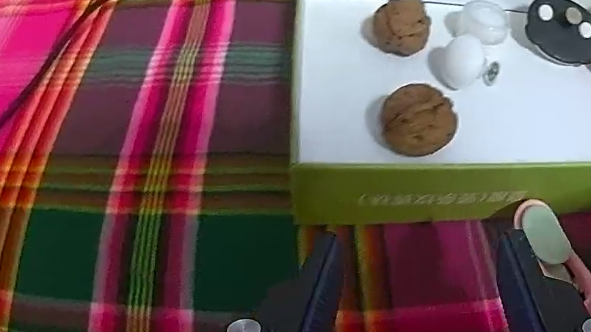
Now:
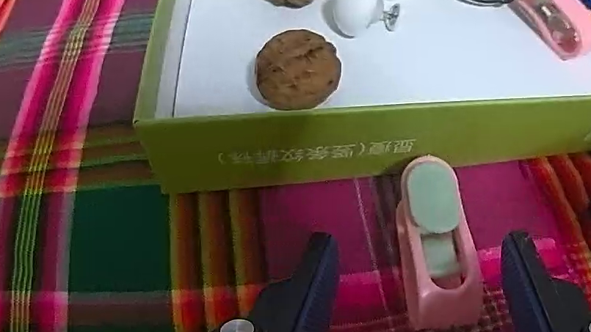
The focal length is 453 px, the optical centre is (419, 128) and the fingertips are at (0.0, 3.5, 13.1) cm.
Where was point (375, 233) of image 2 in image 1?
[483, 268]
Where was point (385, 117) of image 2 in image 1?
[511, 174]
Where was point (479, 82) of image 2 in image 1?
[565, 139]
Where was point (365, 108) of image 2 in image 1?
[493, 165]
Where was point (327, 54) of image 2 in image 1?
[447, 109]
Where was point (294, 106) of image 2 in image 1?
[416, 154]
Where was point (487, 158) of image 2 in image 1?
[574, 208]
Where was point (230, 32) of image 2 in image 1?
[347, 76]
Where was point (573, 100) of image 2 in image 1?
out of view
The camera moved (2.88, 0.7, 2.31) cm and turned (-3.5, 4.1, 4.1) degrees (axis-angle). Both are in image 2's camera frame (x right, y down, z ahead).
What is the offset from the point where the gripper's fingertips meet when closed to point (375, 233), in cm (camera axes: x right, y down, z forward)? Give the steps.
Match in image 1: (483, 268)
Lens distortion: small
With the camera's turn undone = (483, 268) rotated by (3.5, -4.1, -4.1) degrees = (458, 234)
Shift in x = 458 − 375 = 83 px
Pixels from centre = 458 − 419 = 39 px
Depth = (focal length × move right − pixels from centre × move ahead) ÷ shift = (453 × 2.88 − 39 × 2.31) ÷ 83 = (1304.64 − 90.09) ÷ 83 = 1214.55 ÷ 83 = 14.6 cm
Right of the camera = (x − centre x) × depth ÷ focal length = (375 − 419) × 14.6 ÷ 453 = -1.4 cm
Down from the camera = (y − centre y) × depth ÷ focal length = (233 − 128) × 14.6 ÷ 453 = 3.4 cm
From the fingertips = (right, down, depth) − fingertips = (-1.4, 3.4, 14.6) − (0.0, 3.5, 13.1) = (-1.4, -0.1, 1.5) cm
Would the fingertips close on that exact spot? no
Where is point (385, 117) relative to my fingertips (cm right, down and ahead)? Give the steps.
Match in image 1: (511, 174)
Lens distortion: small
With the camera's turn undone = (511, 174) rotated by (3.5, -4.1, -4.1) degrees = (479, 140)
Shift in x = 479 − 385 = 94 px
Pixels from centre = 479 − 419 = 60 px
Depth = (focal length × move right − pixels from centre × move ahead) ÷ shift = (453 × 2.88 − 60 × 2.31) ÷ 94 = (1304.64 − 138.6) ÷ 94 = 1166.04 ÷ 94 = 12.4 cm
Right of the camera = (x − centre x) × depth ÷ focal length = (385 − 419) × 12.4 ÷ 453 = -0.9 cm
Down from the camera = (y − centre y) × depth ÷ focal length = (117 − 128) × 12.4 ÷ 453 = -0.3 cm
From the fingertips = (right, down, depth) − fingertips = (-0.9, -0.3, 12.4) − (0.0, 3.5, 13.1) = (-0.9, -3.8, -0.7) cm
Would the fingertips close on that exact spot? no
